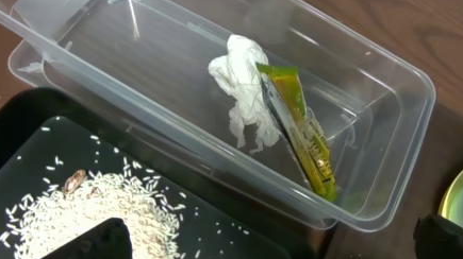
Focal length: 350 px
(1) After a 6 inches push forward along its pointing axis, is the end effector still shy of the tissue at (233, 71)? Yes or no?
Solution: Yes
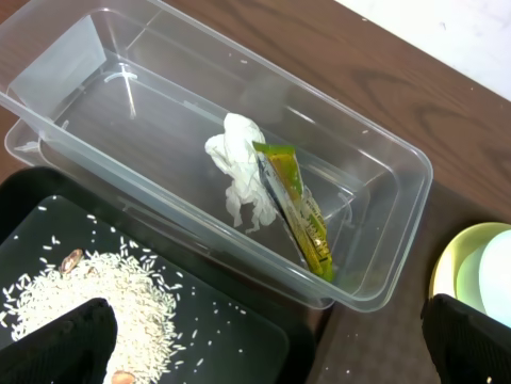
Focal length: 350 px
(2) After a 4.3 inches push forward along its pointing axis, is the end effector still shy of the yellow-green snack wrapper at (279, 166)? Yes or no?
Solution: Yes
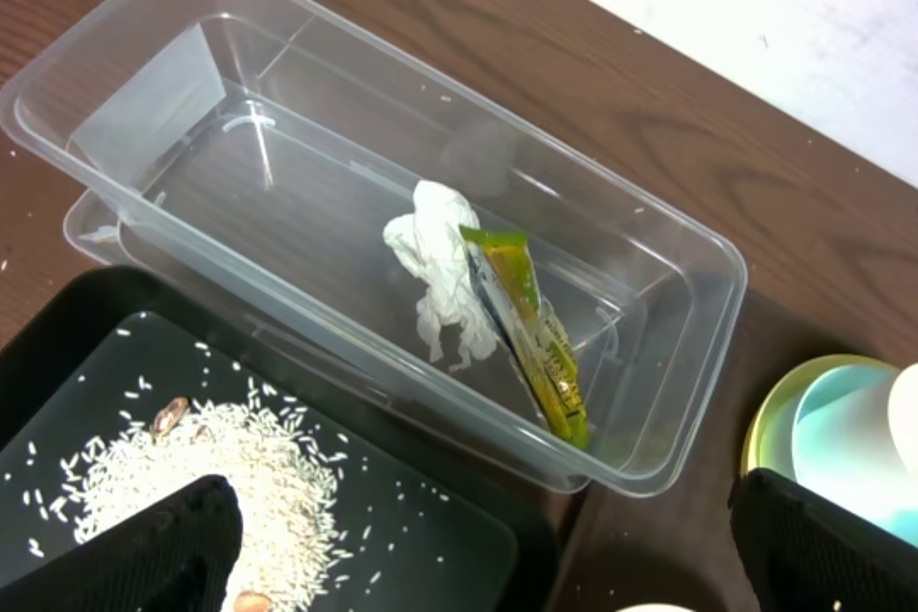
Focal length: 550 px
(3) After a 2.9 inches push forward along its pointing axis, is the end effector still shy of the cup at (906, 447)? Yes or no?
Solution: Yes
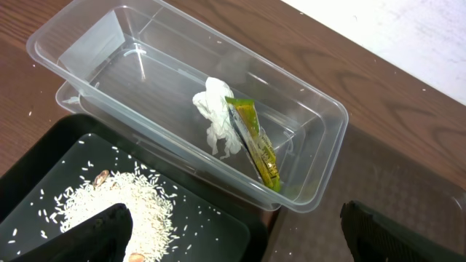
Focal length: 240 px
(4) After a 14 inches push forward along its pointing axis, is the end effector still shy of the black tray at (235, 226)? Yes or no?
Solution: No
